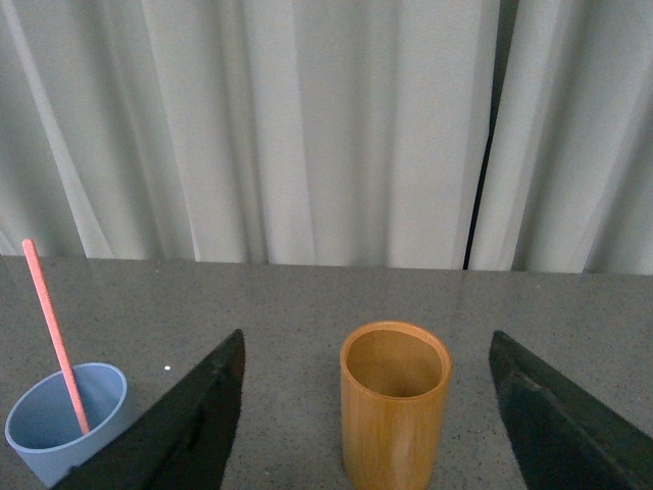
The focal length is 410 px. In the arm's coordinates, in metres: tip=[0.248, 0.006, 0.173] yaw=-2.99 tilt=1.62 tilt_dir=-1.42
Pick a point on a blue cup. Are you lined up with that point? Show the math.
Blue cup: pixel (42, 428)
Spot straight below the gripper: below the picture
Gap right in the picture ≈ -0.236 m
Gap up in the picture ≈ 0.136 m
Picture right, in the arm's axes = (cos(yaw), sin(yaw)) = (cos(-2.99), sin(-2.99)) = (-0.989, -0.151)
Picture up, in the arm's axes = (-sin(yaw), cos(yaw)) = (0.151, -0.989)
Move = gap right * picture right + gap up * picture up = -0.236 * (-0.989, -0.151) + 0.136 * (0.151, -0.989) = (0.254, -0.099) m
New position = tip + move = (0.248, 0.006) + (0.254, -0.099) = (0.502, -0.093) m
Length of the move = sqrt(0.254^2 + (-0.099)^2) = 0.273 m
Lined up (within 0.02 m)? 0.273 >= 0.02, so no
